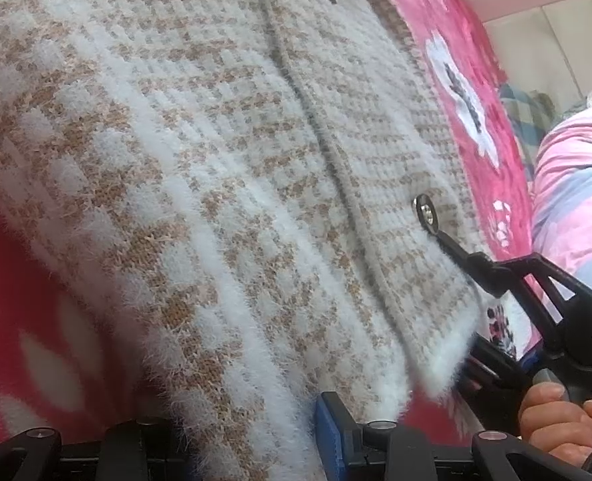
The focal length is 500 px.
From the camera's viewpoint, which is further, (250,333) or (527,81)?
(527,81)

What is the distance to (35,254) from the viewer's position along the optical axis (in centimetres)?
12.0

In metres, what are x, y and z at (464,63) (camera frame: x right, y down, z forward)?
(0.318, -0.337, 0.866)

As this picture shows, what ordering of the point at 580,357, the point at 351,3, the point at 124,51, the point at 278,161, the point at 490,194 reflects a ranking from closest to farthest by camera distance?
the point at 124,51
the point at 278,161
the point at 580,357
the point at 351,3
the point at 490,194

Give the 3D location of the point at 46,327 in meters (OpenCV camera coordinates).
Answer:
(-0.067, 0.022, 0.121)

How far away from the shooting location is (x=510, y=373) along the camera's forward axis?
31.3 centimetres

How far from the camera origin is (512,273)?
1.053ft

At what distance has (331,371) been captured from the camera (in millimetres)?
169

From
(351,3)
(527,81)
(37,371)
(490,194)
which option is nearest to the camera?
(37,371)

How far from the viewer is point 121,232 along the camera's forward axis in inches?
4.38

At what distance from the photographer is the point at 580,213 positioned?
740mm

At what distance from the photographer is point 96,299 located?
0.118 metres

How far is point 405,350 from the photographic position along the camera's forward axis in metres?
0.230

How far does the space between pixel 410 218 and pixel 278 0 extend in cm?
14.7

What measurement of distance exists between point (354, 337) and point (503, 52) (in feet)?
4.433

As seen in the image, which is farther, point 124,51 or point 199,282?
point 124,51

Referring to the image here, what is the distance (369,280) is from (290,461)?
0.121 metres

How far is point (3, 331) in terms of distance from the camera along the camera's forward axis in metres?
0.111

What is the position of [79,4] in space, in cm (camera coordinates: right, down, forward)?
(-6.9, -7.9, 13.9)

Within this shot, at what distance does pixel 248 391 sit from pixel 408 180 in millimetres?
222

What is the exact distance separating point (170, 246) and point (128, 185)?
18 millimetres

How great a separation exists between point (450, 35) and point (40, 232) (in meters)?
0.909

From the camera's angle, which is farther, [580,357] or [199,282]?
[580,357]
